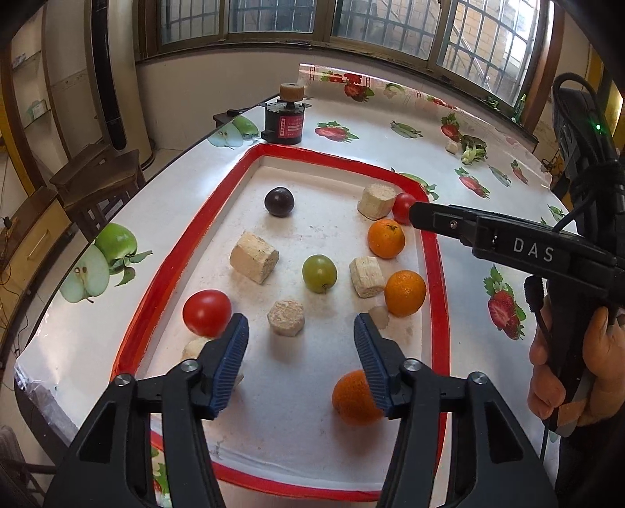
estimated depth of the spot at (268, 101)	41 cm
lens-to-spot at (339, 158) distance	26 cm
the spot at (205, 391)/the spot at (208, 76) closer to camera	The spot at (205, 391)
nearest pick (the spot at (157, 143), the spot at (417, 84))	The spot at (417, 84)
